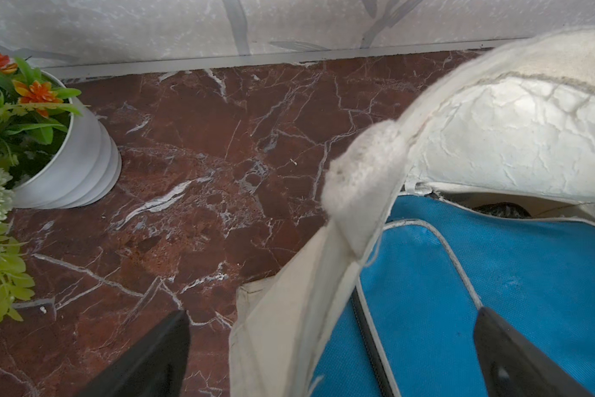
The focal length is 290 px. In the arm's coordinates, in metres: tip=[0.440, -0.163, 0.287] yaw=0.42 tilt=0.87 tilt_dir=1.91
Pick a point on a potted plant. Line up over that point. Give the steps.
Potted plant: pixel (17, 146)
Spot straight below the gripper: (307, 298)
Gap right in the picture ≈ -0.265 m
Gap up in the picture ≈ 0.120 m
Picture right, in the arm's axes = (cos(yaw), sin(yaw)) = (cos(0.42), sin(0.42)) = (0.913, 0.408)
Picture up, in the arm's axes = (-sin(yaw), cos(yaw)) = (-0.408, 0.913)
Move = gap right × picture right + gap up × picture up = -0.265 × (0.913, 0.408) + 0.120 × (-0.408, 0.913) = (-0.291, 0.001) m
Goal = tip + move = (0.440, -0.163) + (-0.291, 0.001) = (0.149, -0.162) m
Distance to move = √((-0.291)² + 0.001²) = 0.291 m
Lined up before the move (within 0.02 m)? 0.291 ≥ 0.02, so no
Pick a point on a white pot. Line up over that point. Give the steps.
White pot: pixel (80, 174)
Spot straight below the gripper: (307, 298)
Gap right in the picture ≈ -0.243 m
Gap up in the picture ≈ 0.113 m
Picture right, in the arm's axes = (cos(yaw), sin(yaw)) = (cos(0.42), sin(0.42)) = (0.913, 0.408)
Picture up, in the arm's axes = (-sin(yaw), cos(yaw)) = (-0.408, 0.913)
Move = gap right × picture right + gap up × picture up = -0.243 × (0.913, 0.408) + 0.113 × (-0.408, 0.913) = (-0.268, 0.004) m
Goal = tip + move = (0.440, -0.163) + (-0.268, 0.004) = (0.172, -0.159) m
Distance to move = √((-0.268)² + 0.004²) = 0.268 m
Lined up before the move (within 0.02 m)? 0.268 ≥ 0.02, so no
